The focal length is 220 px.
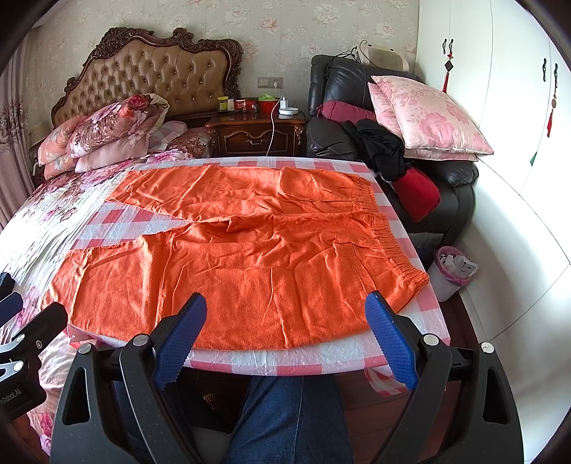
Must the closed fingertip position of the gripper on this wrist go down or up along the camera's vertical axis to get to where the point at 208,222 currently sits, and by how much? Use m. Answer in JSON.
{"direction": "up", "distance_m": 0.063}

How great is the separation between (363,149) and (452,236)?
2.157 feet

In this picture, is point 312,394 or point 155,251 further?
point 155,251

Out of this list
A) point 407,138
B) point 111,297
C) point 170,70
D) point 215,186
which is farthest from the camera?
point 170,70

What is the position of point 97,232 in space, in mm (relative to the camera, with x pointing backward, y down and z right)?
(-399, -11, -475)

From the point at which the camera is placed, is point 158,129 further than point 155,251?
Yes

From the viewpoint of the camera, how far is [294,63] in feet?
3.918

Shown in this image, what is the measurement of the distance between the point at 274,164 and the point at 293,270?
1.276 feet

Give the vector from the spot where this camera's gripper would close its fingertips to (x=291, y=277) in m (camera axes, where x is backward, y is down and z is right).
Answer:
(-0.203, 0.024, 0.005)

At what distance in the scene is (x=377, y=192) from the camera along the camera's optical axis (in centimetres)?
53.5

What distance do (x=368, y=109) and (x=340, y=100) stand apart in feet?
0.556

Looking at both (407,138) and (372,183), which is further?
(407,138)

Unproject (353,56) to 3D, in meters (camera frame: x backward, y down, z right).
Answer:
(-1.048, -1.199, 0.438)

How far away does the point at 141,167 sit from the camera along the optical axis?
0.638 metres

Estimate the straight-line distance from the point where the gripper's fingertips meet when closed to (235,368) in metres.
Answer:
0.184

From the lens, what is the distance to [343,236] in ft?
1.282

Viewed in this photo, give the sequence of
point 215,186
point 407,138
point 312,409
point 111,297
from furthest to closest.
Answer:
point 407,138 → point 215,186 → point 111,297 → point 312,409

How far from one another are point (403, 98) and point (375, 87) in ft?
0.830

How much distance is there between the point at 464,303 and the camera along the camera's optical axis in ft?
2.873

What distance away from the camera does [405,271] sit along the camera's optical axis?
334 millimetres

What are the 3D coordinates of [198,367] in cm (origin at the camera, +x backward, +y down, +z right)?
(-23.9, 17.4, -11.7)

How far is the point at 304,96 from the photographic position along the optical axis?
1367 millimetres

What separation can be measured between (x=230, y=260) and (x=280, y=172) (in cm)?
27.5

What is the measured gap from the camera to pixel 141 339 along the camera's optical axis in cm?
6.6

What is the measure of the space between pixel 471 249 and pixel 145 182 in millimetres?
1464

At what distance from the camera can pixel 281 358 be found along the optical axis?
0.250 metres

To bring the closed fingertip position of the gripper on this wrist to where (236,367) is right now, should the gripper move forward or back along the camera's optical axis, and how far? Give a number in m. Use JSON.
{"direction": "forward", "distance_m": 0.111}
